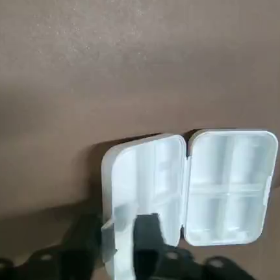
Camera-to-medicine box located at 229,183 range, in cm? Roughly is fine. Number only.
22

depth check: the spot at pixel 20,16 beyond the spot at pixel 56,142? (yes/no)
No.

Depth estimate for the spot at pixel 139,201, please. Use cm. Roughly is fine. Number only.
19

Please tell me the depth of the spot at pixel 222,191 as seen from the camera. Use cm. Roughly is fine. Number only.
22

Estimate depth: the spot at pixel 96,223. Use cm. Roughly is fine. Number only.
13

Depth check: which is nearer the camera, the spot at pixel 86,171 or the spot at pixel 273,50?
spot at pixel 86,171

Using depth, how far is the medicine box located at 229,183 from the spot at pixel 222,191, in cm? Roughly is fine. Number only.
1

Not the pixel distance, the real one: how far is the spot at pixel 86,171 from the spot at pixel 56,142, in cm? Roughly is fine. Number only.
3

